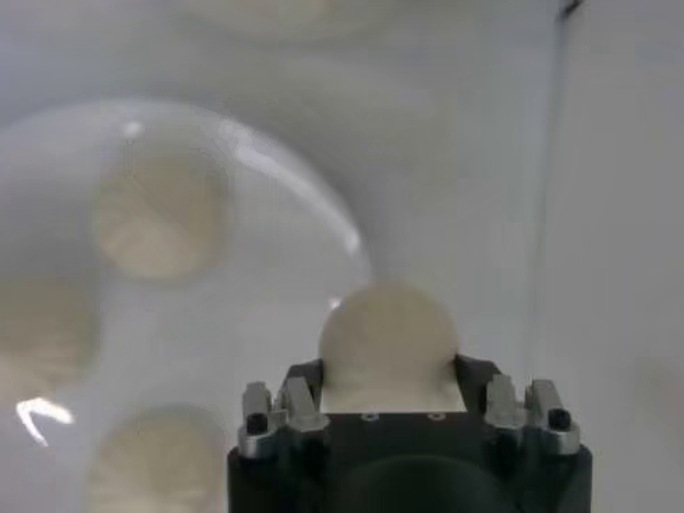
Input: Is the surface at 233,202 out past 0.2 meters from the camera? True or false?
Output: True
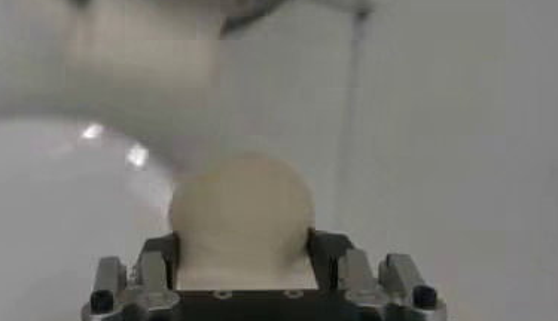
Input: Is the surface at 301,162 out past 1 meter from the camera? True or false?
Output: False
